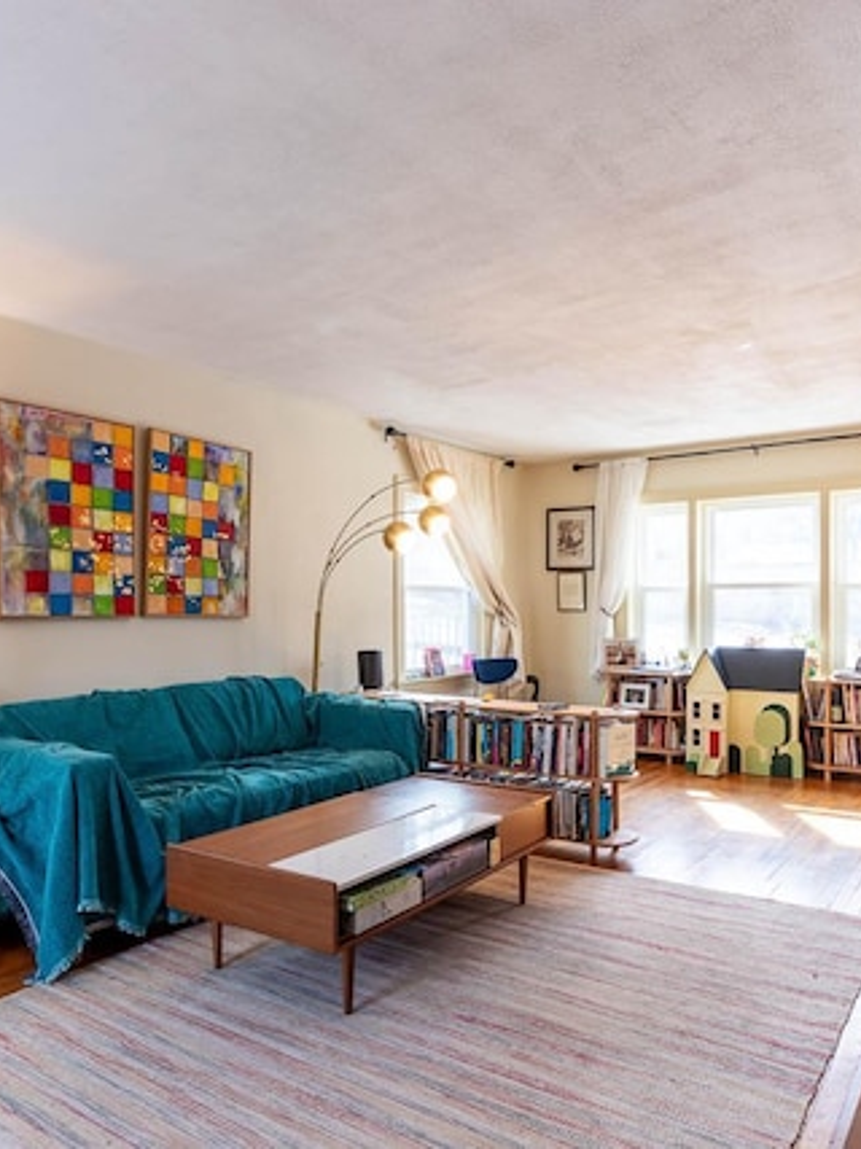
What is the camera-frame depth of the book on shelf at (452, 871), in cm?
274.7
